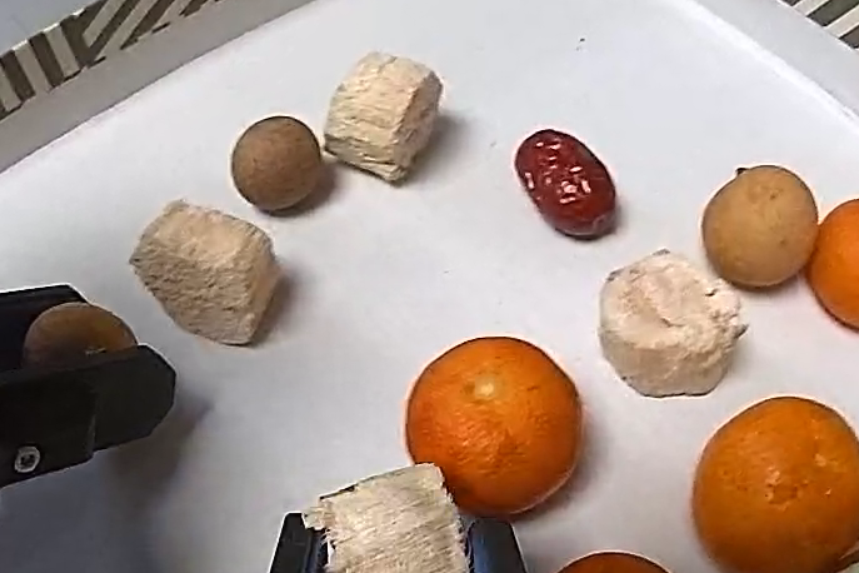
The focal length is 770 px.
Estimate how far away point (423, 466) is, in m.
0.123
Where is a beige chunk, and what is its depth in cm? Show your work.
Location: (211, 265)
Edge pixels: (137, 243), (270, 298)
Apparent size = √((270 − 137)² + (298 − 243)²) = 144 px
Real size ≈ 3.2 cm
Distance = focal length × real size / apparent size = 770 × 3.2 / 144 = 17.1 cm
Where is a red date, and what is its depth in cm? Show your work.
Location: (559, 170)
Edge pixels: (534, 133), (601, 233)
Apparent size = √((601 − 534)² + (233 − 133)²) = 120 px
Real size ≈ 2.8 cm
Distance = focal length × real size / apparent size = 770 × 2.8 / 120 = 18.0 cm
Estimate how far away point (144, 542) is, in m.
0.149
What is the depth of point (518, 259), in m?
0.176
